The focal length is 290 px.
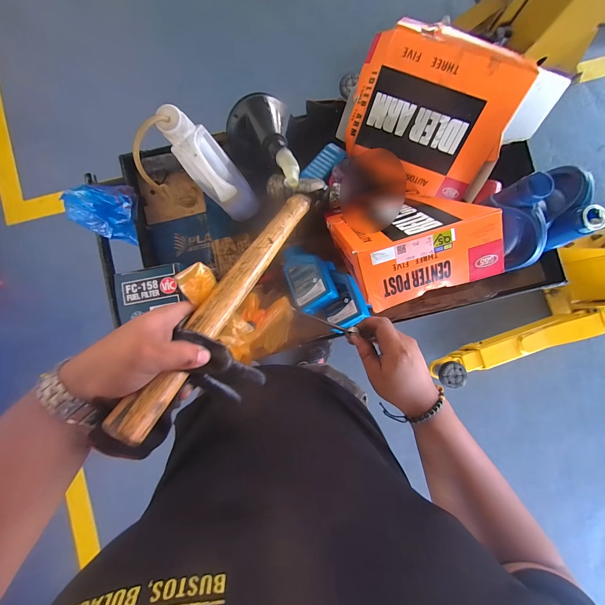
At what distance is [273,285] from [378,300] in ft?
0.895

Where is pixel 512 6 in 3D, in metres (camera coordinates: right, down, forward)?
(0.946, -1.330, 1.286)

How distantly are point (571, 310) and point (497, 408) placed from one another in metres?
0.576

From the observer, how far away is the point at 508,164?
0.597 metres

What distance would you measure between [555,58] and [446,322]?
134.3cm

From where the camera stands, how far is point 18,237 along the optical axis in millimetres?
1415

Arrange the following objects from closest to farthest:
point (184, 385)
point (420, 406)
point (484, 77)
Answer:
1. point (184, 385)
2. point (420, 406)
3. point (484, 77)

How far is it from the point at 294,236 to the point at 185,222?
0.234 metres

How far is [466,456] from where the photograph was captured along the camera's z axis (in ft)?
1.138

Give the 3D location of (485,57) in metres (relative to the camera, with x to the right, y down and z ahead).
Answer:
(0.278, -0.373, 0.435)

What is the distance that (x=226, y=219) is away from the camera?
0.593 m

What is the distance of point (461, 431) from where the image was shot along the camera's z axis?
353 millimetres

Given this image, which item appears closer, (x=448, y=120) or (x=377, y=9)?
(x=448, y=120)

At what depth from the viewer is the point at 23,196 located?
1.421 metres

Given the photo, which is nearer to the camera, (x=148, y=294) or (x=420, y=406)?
(x=420, y=406)

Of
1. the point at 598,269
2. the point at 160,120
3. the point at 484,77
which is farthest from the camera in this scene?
the point at 598,269

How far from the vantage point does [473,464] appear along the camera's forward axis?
0.345 metres

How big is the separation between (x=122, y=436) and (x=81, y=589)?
0.318 ft

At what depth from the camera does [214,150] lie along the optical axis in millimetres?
454

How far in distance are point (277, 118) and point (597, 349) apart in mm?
1723

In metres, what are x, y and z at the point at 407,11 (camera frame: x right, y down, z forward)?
(0.567, -1.577, 1.549)

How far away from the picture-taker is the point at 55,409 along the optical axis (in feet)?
0.743

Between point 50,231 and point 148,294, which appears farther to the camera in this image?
point 50,231
